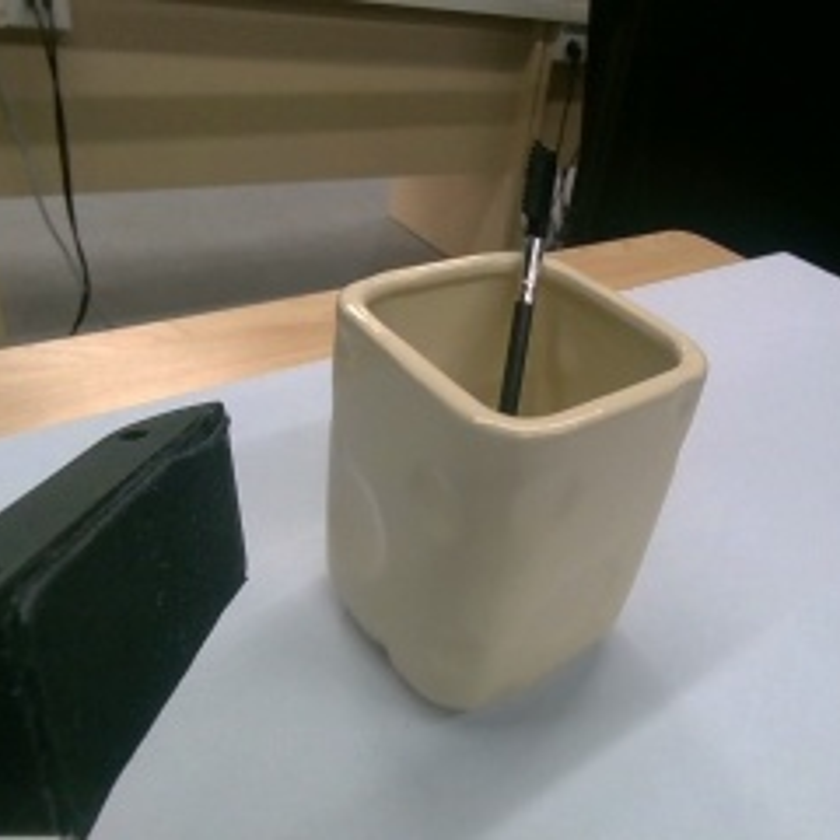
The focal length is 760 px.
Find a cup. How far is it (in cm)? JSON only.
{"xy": [502, 474], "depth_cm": 16.9}
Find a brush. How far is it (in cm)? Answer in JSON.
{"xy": [526, 292], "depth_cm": 22.9}
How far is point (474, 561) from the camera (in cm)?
18.5
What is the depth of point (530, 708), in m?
0.23
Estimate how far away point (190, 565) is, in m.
0.08
